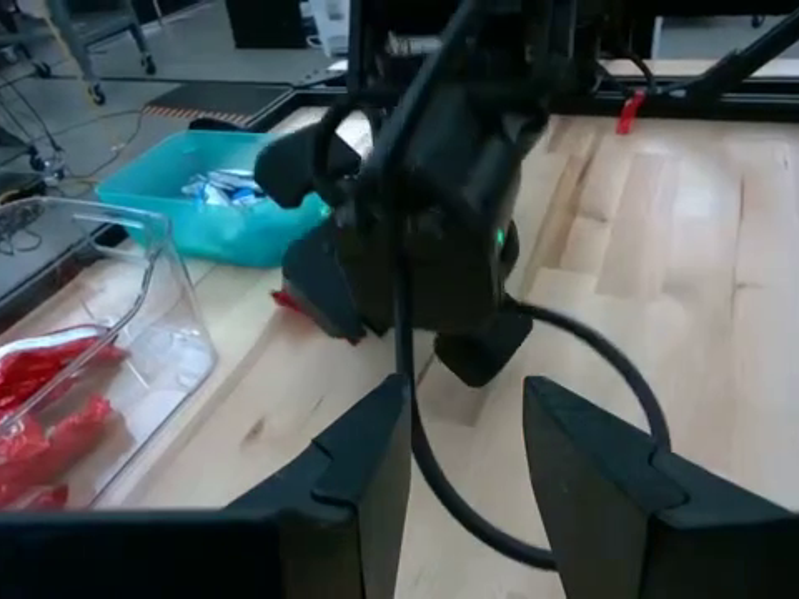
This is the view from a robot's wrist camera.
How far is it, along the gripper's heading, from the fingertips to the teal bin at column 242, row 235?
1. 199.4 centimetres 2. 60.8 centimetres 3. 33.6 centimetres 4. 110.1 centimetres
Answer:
3.
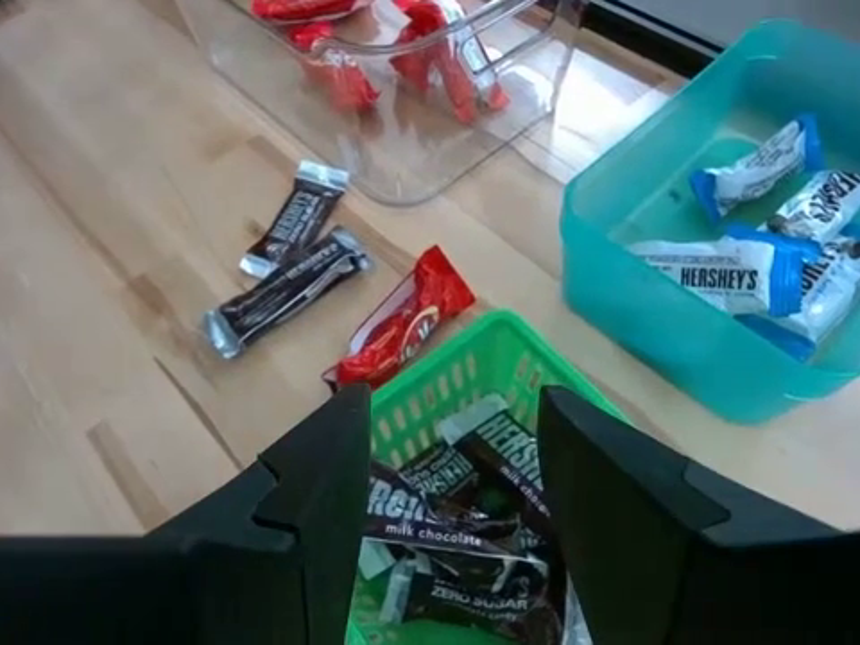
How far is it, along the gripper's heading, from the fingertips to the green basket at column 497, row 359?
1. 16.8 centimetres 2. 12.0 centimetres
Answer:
2.
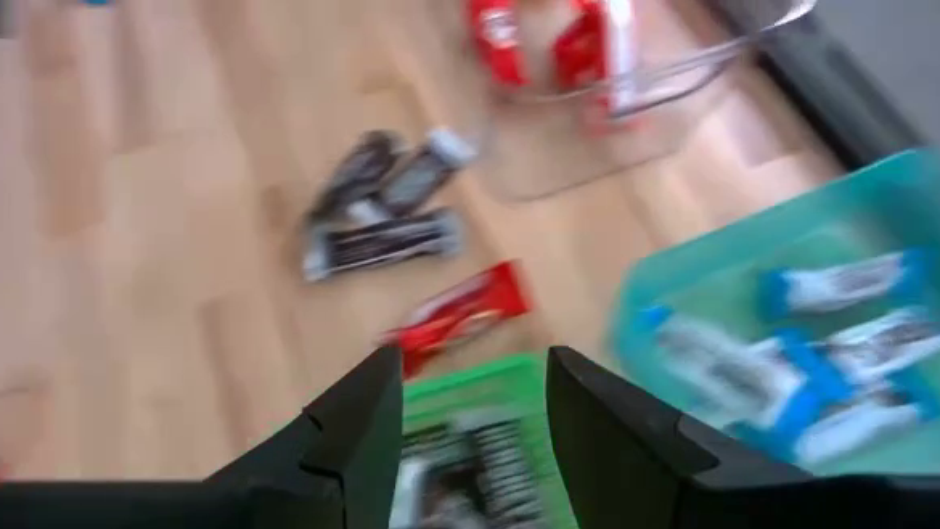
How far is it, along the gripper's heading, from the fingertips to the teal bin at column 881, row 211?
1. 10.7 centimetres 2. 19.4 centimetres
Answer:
2.
